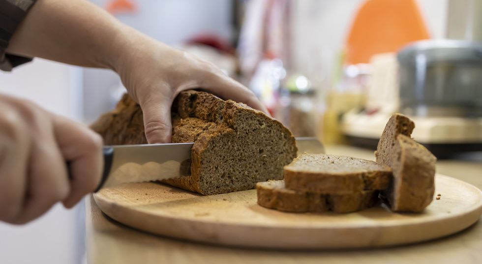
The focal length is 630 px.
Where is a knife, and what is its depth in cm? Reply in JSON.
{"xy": [161, 161], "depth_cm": 60.7}
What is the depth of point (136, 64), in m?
0.713
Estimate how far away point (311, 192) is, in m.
0.564
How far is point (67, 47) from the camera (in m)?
0.744
